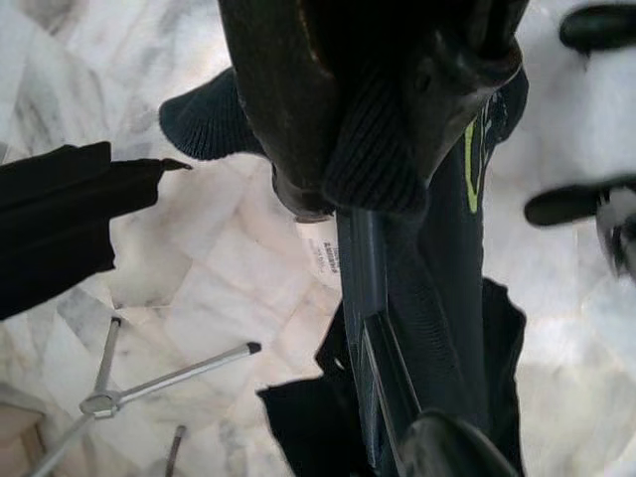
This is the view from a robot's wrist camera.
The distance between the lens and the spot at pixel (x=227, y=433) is 45.3 in.
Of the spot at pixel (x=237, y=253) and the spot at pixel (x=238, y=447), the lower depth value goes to the spot at pixel (x=237, y=253).
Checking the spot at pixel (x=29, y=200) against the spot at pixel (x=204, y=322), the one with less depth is the spot at pixel (x=29, y=200).
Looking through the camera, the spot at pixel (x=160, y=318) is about 43.5 in away.
